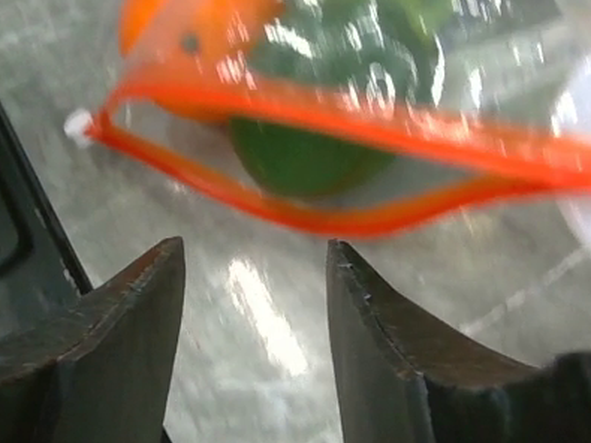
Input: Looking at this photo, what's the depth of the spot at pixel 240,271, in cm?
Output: About 27.0 cm.
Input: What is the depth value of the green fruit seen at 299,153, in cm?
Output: About 21.9 cm.
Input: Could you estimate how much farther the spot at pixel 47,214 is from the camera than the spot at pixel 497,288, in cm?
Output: About 5.7 cm.
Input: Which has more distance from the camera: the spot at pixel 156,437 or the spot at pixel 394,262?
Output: The spot at pixel 394,262.
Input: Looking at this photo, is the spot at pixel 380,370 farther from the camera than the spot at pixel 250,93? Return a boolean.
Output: False
